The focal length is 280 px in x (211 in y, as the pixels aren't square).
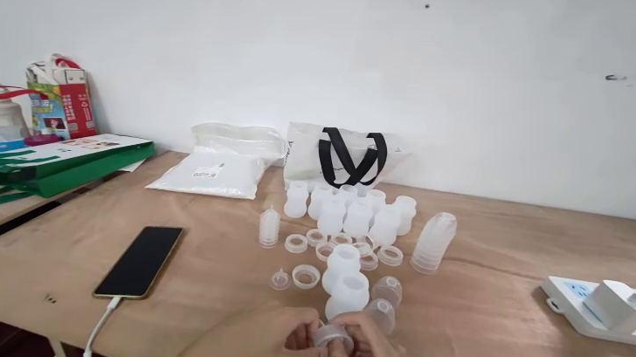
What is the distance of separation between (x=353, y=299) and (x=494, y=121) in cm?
61.1

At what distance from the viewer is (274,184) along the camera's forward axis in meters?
0.774

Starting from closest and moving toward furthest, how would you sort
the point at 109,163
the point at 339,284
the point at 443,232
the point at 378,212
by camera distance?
the point at 339,284
the point at 443,232
the point at 378,212
the point at 109,163

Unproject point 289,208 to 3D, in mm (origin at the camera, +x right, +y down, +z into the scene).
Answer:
(-66, 85, 645)

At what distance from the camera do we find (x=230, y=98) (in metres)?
0.755

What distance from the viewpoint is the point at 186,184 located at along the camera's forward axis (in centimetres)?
68.1

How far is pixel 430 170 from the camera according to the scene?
0.815 m

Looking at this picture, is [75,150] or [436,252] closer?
[436,252]

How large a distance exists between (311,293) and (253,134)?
0.537 meters

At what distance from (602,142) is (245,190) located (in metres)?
0.844

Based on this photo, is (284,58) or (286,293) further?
(284,58)

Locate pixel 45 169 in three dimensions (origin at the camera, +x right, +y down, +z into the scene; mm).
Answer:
(-610, -21, 573)

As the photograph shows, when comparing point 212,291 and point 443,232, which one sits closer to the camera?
point 212,291

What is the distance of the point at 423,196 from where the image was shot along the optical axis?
833 mm

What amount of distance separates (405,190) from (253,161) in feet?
1.455

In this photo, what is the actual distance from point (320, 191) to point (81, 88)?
33.33 inches

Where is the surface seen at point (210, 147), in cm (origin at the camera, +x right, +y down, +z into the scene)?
(-34.4, -12.9, 85.3)

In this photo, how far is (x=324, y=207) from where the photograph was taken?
0.603m

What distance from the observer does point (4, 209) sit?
56.1cm

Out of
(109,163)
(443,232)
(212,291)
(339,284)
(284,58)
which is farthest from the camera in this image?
(109,163)

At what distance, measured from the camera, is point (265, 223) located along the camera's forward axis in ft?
1.784

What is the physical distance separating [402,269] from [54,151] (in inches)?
34.61

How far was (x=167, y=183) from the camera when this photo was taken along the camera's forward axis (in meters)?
0.687
